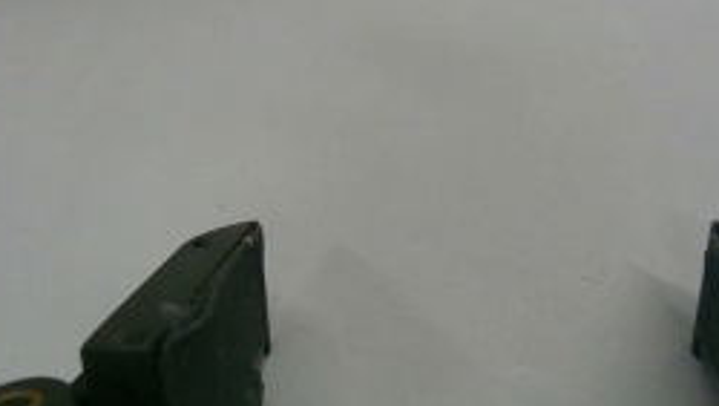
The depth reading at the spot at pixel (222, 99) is 12.5 cm.
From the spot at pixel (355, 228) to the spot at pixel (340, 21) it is 5.4 cm.
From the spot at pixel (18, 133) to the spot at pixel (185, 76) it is 3.7 cm.
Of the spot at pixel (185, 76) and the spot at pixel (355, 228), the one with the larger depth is the spot at pixel (185, 76).
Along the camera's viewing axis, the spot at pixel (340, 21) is 13.8 cm out.
